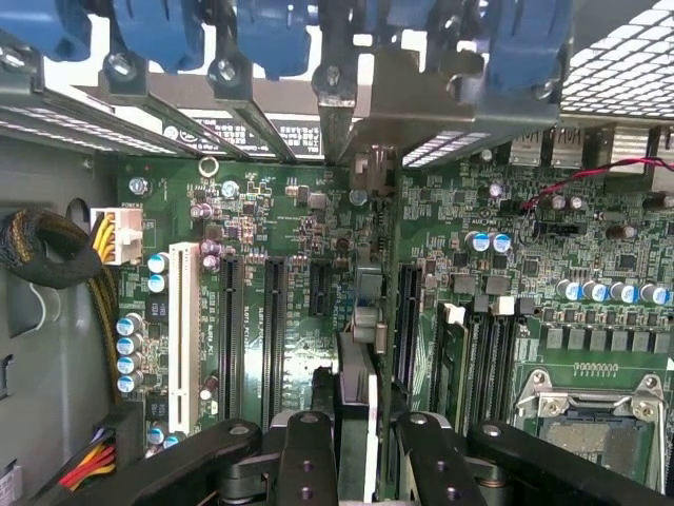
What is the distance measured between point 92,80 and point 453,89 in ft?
0.240

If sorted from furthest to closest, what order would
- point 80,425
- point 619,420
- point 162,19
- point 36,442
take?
point 619,420 → point 80,425 → point 36,442 → point 162,19

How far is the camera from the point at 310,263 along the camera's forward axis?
19.3 cm

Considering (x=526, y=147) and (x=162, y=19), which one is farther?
(x=526, y=147)

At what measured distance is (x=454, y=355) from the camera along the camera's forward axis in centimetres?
17.7

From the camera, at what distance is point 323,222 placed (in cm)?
19.2

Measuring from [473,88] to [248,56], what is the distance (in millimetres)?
42

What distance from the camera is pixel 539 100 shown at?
80 mm

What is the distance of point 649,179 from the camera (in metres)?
0.163

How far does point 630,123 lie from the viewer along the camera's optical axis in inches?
6.14

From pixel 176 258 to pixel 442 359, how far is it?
127 mm

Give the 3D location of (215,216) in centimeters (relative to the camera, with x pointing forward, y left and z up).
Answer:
(19.1, 5.5, 1.9)

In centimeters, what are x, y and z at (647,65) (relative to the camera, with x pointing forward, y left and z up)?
(10.3, -7.8, 4.8)

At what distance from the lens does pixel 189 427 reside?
0.188 m

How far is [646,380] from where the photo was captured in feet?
0.660

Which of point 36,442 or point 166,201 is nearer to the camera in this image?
point 36,442

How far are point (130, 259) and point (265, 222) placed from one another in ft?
0.201

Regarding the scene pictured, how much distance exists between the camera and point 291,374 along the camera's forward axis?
0.652 ft

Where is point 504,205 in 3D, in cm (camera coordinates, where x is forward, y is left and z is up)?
(18.9, -7.7, 2.4)

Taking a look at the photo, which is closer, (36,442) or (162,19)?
(162,19)

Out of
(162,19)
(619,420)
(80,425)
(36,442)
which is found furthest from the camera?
(619,420)

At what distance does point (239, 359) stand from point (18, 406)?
3.32 inches

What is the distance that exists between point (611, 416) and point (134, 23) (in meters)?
0.245
